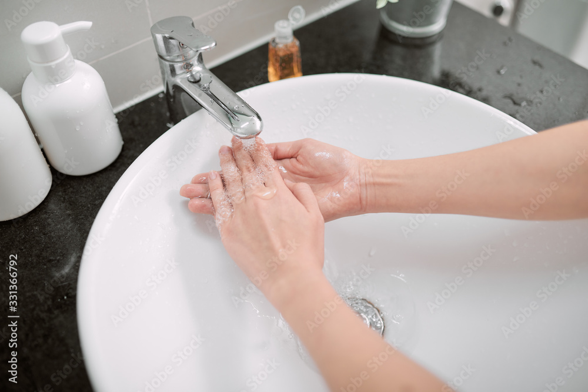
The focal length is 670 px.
Q: Planning a pinch grasp: is the second white bottle at (67, 103) narrower than the 10 centimetres finger gap? True or false?
A: True.
Q: the depth at the amber glass bottle at (284, 53), in centimeters? A rough figure will do. Spell it out.
A: Seventy-five centimetres.
Q: distance from camera to the chrome drain cover, in centimeters? A rough figure will do. Spell it out.
A: Sixty-seven centimetres.
Q: Is the breadth of the amber glass bottle at (284, 53) smaller than 2 centimetres? True or false?
A: False.
Q: Distance of the second white bottle at (67, 103) from the lens, in centimeters? A rough figure will do. Spell it out.
A: Sixty-one centimetres.
Q: Kindly provide the distance between the chrome drain cover at (367, 313) and the chrome faucet at (198, 79). (Unit: centimeters) A rough figure will do. Spell it out.
A: Twenty-nine centimetres.
Q: Check the length of the second white bottle at (67, 103). (Unit: centimeters) A rough figure will do. Spell it out.
A: Fifteen centimetres.
Q: If I'm looking through this camera, how far away is the chrome faucet, in centimeters? A rough figure will do. Spell it out.
A: Sixty-five centimetres.
